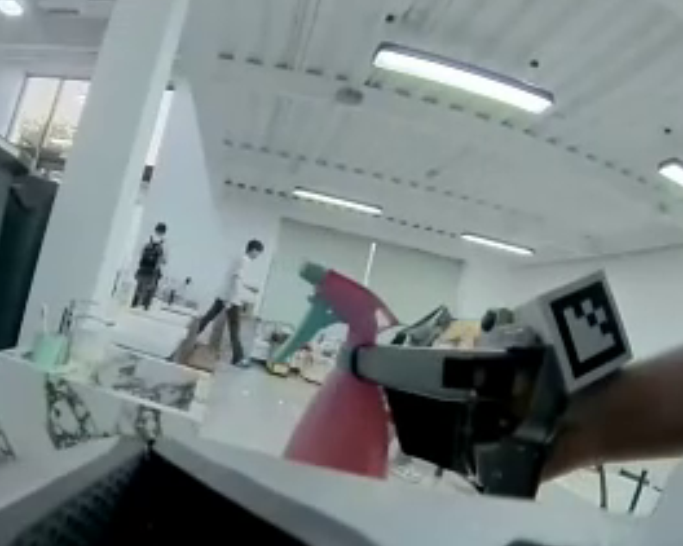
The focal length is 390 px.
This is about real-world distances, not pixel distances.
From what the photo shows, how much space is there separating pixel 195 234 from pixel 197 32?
231.0cm

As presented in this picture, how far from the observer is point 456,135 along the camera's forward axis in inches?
138.84

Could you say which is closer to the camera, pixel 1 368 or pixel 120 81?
pixel 1 368

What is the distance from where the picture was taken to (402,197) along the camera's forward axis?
496.0 cm

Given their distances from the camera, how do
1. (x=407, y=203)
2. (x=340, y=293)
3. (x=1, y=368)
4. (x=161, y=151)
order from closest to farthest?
(x=340, y=293) < (x=1, y=368) < (x=161, y=151) < (x=407, y=203)

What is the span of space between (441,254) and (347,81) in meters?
2.649

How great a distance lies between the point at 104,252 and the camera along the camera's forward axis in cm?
111.9

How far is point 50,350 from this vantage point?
0.676 meters

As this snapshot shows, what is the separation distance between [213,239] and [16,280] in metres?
3.202

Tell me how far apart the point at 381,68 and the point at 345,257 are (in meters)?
2.314

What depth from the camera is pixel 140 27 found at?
119.6cm

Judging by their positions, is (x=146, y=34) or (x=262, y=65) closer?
(x=146, y=34)

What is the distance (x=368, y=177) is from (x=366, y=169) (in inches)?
5.18

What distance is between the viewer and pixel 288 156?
455.1cm

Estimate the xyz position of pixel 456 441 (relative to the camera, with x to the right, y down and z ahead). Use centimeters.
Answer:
(9.6, 12.8, 31.9)

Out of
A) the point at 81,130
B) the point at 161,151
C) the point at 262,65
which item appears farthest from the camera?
the point at 161,151

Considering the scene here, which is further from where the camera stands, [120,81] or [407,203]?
[407,203]

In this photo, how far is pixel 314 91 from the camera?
3203 millimetres

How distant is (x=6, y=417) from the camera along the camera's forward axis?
560 millimetres

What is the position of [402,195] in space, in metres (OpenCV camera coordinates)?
(0.744, -0.911, 4.963)

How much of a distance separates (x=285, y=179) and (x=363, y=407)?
173.11 inches

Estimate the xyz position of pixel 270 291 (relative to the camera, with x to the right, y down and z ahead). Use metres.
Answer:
(-0.788, 0.210, 4.512)

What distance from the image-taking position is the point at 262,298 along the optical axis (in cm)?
448.7
